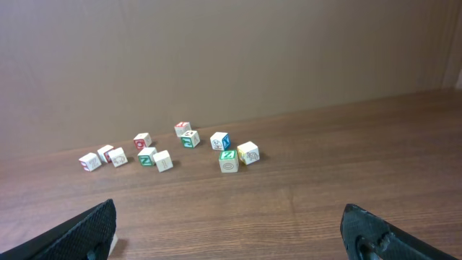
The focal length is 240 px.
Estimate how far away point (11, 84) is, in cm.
59.9
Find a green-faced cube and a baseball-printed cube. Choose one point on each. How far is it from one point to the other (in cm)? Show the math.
Green-faced cube: pixel (228, 161), depth ≈ 43.0 cm
Baseball-printed cube: pixel (90, 162), depth ≈ 54.0 cm
Offset in the image plane ≈ 32.0 cm
Depth offset = 54.0 - 43.0 = 11.0 cm
Distance = sqrt(offset in the image plane^2 + depth offset^2) = sqrt(32.0^2 + 11.0^2) = 33.8 cm
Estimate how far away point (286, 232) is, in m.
0.301
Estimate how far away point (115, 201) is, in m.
0.424
